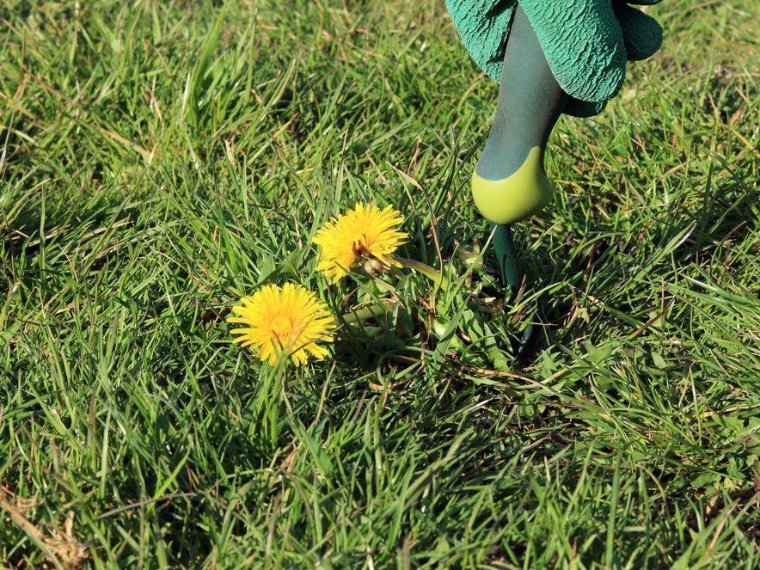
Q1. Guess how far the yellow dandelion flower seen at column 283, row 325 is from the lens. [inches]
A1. The camera is 28.6 inches from the yellow dandelion flower seen at column 283, row 325.

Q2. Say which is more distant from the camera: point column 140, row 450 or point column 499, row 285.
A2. Point column 499, row 285 is the more distant one.

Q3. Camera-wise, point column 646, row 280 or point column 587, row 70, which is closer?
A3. Looks like point column 587, row 70.

